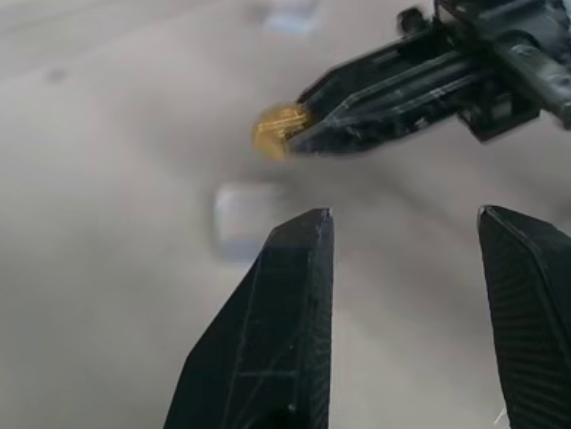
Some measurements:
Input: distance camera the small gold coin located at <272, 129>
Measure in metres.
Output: The camera is 0.205 m from the small gold coin located at <272, 129>.
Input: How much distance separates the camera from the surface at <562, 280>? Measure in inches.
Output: I'd say 2.7 in.
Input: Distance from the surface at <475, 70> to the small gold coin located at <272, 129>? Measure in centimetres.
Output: Estimated: 7.4 cm.
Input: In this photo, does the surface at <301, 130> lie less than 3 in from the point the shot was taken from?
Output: no
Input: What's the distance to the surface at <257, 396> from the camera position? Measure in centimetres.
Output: I'd say 6.3 cm.
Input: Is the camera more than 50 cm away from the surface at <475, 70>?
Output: no
